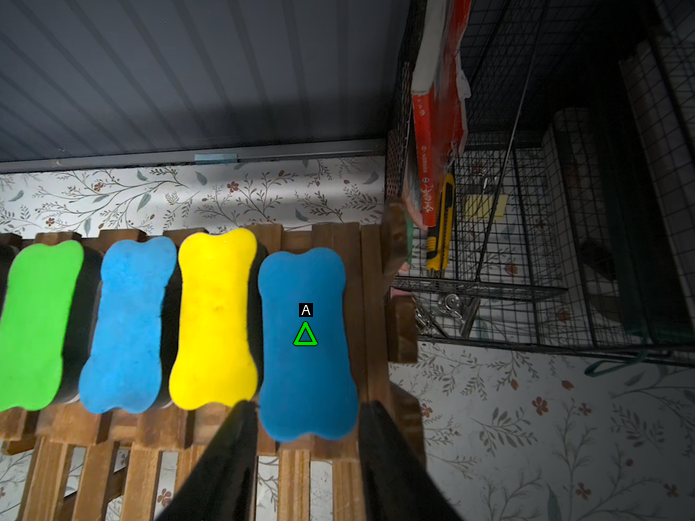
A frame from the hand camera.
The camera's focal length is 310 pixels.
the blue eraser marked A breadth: 0.034 metres
